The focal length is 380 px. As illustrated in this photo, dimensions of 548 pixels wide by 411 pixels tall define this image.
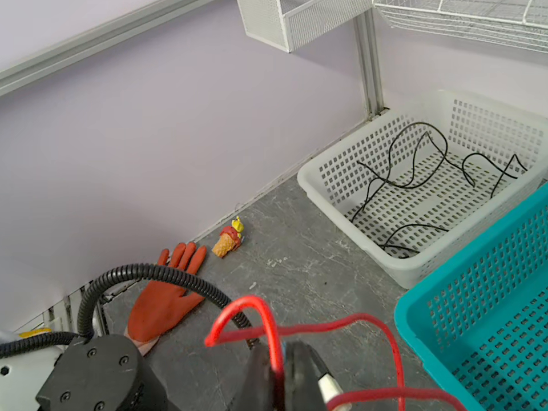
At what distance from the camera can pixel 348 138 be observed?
2.211ft

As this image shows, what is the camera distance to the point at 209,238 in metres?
0.765

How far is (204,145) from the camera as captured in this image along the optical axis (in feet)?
2.471

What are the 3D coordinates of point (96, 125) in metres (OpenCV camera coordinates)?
(-0.296, -0.128, 0.631)

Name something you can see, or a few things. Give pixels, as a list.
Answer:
- red cable [314,327]

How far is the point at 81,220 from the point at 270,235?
33.8 centimetres

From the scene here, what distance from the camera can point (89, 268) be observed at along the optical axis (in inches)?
29.34

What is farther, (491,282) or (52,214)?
(52,214)

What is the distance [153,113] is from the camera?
0.670 m

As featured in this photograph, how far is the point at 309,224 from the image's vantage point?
0.713m

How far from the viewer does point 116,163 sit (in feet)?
2.223

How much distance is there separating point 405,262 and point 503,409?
0.549 ft

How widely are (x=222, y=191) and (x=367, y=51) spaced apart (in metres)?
0.443

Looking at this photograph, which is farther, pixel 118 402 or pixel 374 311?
pixel 374 311

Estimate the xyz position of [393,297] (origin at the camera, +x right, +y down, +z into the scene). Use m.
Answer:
(0.170, 0.118, 0.570)

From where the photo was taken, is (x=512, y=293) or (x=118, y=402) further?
(x=512, y=293)

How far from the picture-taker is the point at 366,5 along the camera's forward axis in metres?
0.611

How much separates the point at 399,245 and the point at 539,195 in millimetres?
202
